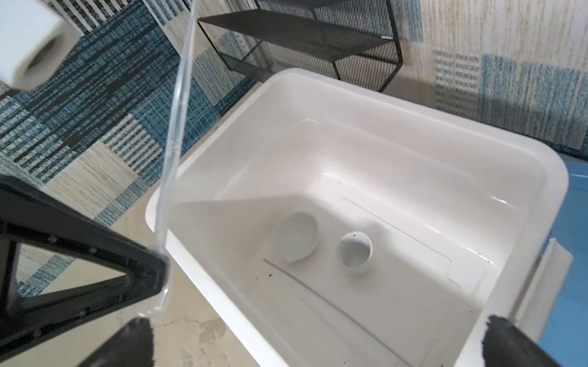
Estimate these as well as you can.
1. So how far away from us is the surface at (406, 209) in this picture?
Roughly 43.2 centimeters.
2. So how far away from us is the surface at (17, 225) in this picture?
Roughly 13.8 centimeters.
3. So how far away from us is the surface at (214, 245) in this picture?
Roughly 44.4 centimeters.
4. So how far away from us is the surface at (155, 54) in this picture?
Roughly 66.1 centimeters.
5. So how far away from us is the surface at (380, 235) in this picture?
Roughly 43.8 centimeters.
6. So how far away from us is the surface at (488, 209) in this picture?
Roughly 31.9 centimeters.
